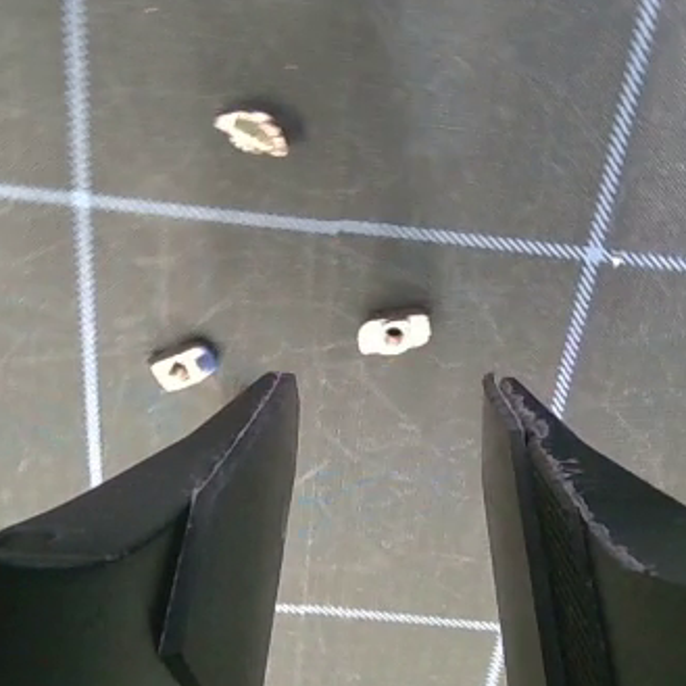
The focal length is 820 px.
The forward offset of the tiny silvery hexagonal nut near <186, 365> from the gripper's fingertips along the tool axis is 0.9 in.
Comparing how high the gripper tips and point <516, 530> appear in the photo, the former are higher.
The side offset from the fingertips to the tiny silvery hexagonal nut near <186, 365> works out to 1.8 in left.
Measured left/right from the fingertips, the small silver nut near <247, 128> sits 1.1 in left.
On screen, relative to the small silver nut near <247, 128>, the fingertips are lower.
